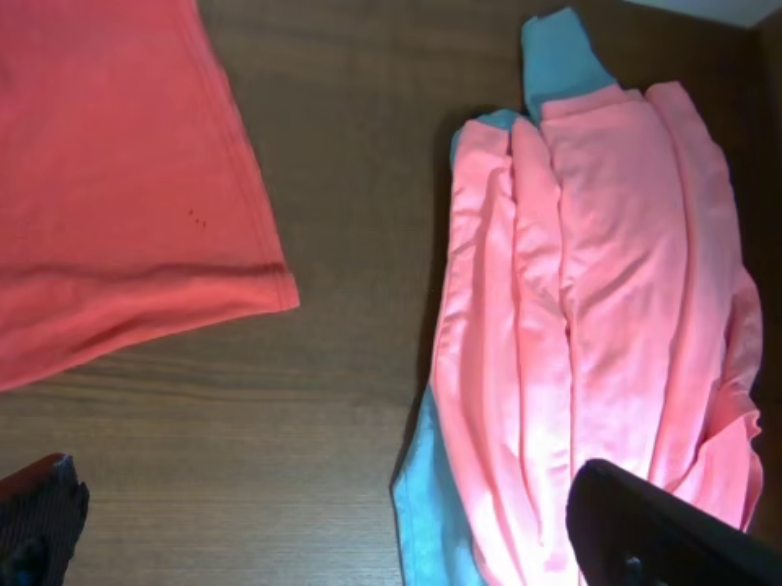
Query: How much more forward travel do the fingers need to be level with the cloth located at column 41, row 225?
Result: approximately 0.29 metres
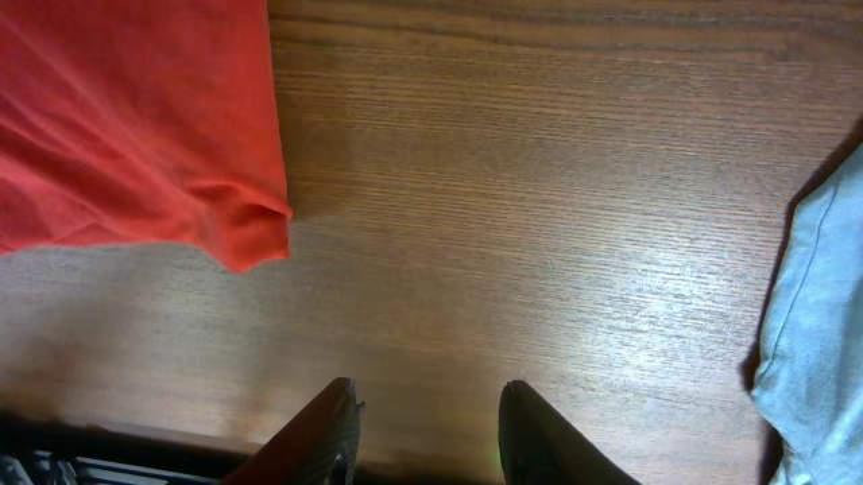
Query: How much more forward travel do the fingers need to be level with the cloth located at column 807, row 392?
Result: approximately 0.11 metres
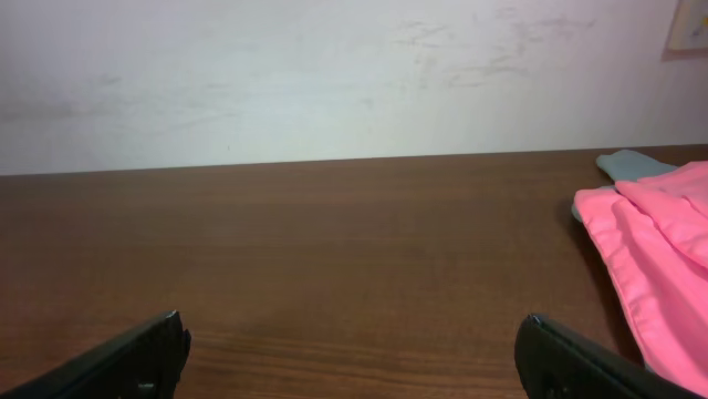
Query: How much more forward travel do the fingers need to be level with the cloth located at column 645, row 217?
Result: approximately 0.23 metres
